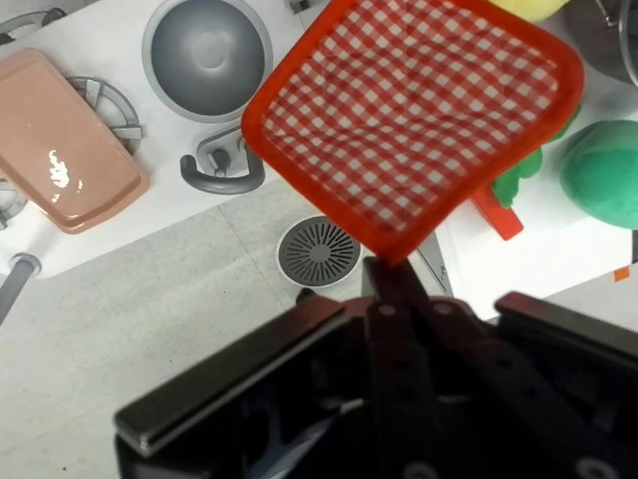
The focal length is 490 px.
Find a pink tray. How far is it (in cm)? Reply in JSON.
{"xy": [36, 130], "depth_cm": 62.1}
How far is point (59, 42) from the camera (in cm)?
59.6
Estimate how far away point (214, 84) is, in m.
0.66
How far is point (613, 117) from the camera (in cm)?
31.0
